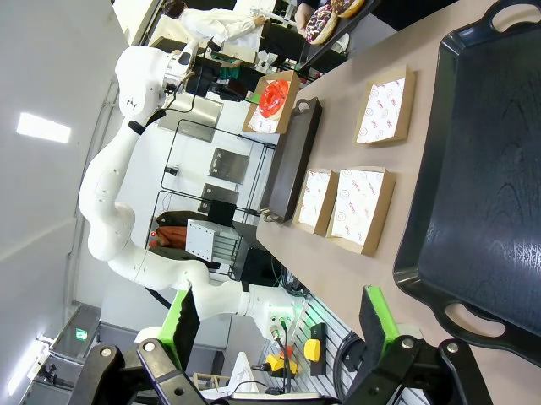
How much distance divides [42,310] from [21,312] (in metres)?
0.552

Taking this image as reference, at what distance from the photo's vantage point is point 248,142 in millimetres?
4382

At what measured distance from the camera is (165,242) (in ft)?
12.220

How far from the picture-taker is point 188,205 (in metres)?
4.082

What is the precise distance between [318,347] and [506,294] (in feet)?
2.022

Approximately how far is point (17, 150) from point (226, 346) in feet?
12.663

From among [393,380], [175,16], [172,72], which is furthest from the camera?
[175,16]

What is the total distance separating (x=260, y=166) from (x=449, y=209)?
4.157 meters

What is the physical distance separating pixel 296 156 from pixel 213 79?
399mm

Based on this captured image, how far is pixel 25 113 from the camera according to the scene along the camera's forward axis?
1735mm

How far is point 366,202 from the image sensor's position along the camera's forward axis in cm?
52.0

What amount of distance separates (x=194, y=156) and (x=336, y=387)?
12.632 ft

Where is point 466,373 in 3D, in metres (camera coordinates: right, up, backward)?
(0.066, -0.056, -0.078)

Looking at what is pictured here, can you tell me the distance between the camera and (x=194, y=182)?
4113 mm

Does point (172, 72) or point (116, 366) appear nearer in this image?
point (116, 366)

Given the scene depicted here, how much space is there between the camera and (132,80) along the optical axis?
0.591m

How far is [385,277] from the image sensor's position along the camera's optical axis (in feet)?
1.435

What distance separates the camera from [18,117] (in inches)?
64.70

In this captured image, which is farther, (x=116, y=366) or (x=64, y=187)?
(x=64, y=187)

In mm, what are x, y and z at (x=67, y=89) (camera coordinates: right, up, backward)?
(-1930, 1132, -2278)

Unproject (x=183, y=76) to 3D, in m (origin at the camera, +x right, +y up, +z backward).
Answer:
(-0.189, 0.287, -0.598)

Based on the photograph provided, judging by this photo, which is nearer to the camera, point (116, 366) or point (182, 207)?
point (116, 366)

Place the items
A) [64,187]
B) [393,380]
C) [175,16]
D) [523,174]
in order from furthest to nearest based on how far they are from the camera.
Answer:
[64,187] → [175,16] → [523,174] → [393,380]
